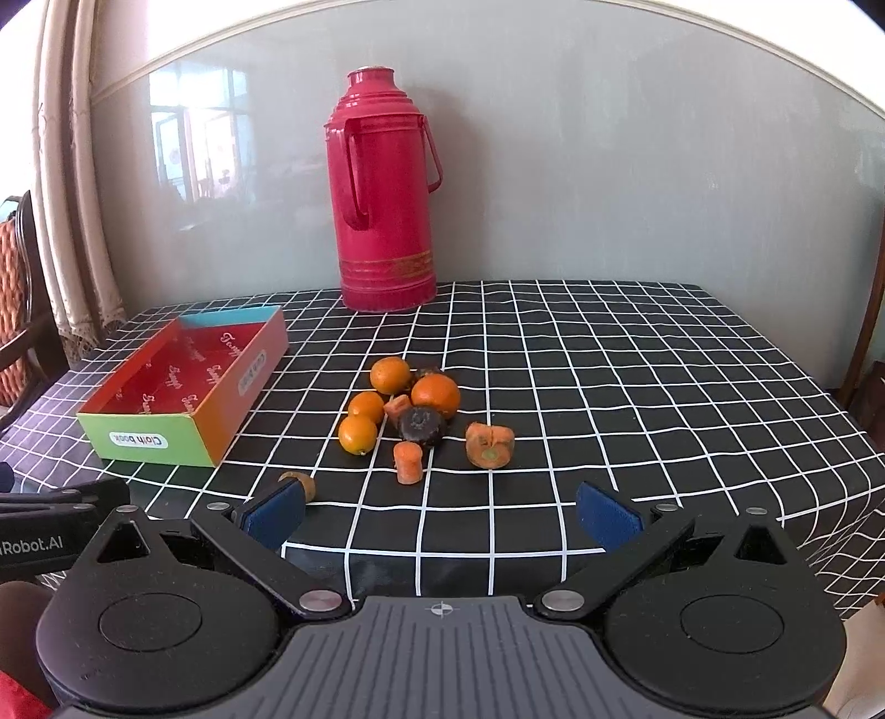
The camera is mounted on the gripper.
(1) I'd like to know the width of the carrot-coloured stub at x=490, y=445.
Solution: ~3.5cm.
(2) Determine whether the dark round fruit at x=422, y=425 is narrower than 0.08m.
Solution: Yes.
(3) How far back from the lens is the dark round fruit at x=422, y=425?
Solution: ~32.0cm.
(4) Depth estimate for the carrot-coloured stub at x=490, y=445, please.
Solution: ~28.7cm.
